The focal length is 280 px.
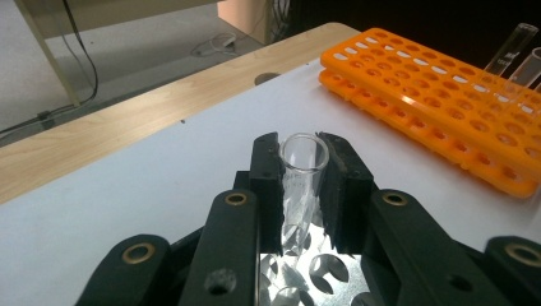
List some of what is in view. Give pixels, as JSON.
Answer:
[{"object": "test tube", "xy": [303, 174]}]

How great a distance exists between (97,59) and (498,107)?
1.95 metres

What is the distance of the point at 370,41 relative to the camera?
0.35m

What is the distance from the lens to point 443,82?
0.961 ft

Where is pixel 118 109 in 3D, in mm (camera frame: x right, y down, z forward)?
(-188, -55, 340)

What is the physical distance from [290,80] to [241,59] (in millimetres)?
113

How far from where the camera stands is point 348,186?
80 millimetres

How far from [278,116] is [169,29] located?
1.99m

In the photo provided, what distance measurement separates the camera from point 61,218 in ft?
0.71

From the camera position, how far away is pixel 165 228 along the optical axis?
0.22 metres

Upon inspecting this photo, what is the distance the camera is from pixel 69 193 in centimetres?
23.4

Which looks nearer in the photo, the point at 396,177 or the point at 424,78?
the point at 396,177

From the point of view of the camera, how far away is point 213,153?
0.27 metres

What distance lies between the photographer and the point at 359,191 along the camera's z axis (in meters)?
0.08

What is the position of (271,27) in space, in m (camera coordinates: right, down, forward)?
(0.005, -0.776, 1.701)

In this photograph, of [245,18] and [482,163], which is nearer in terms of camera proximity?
[482,163]

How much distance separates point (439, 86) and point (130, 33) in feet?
6.98

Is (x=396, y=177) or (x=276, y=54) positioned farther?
(x=276, y=54)
